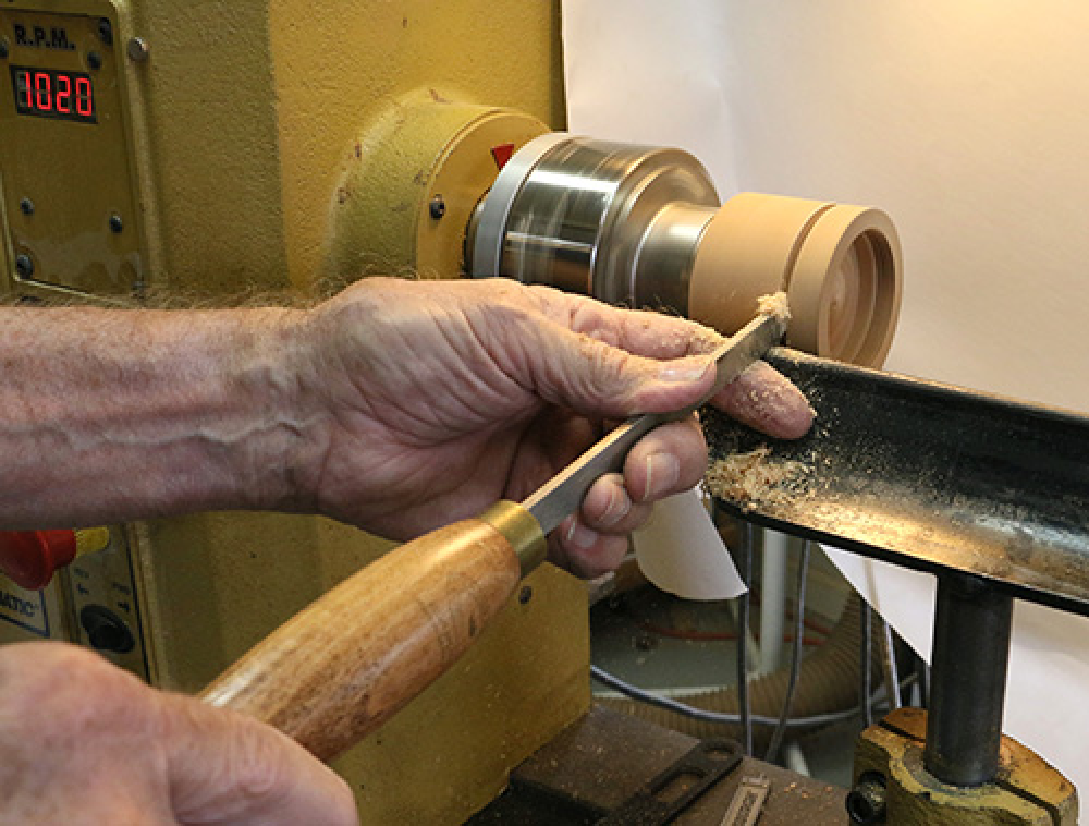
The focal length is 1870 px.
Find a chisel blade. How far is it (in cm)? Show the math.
Pixel: (641, 426)
Edges: (534, 515), (785, 319)
Apparent span = sqrt((785 - 534)^2 + (515 - 319)^2) = 318 px
Real span ≈ 10.5 cm
Distance from the camera = focal length * real span / apparent span = 1870 * 10.5 / 318 = 61.7 cm
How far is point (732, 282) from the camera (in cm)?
67.7
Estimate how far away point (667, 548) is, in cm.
76.1
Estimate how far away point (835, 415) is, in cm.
64.6
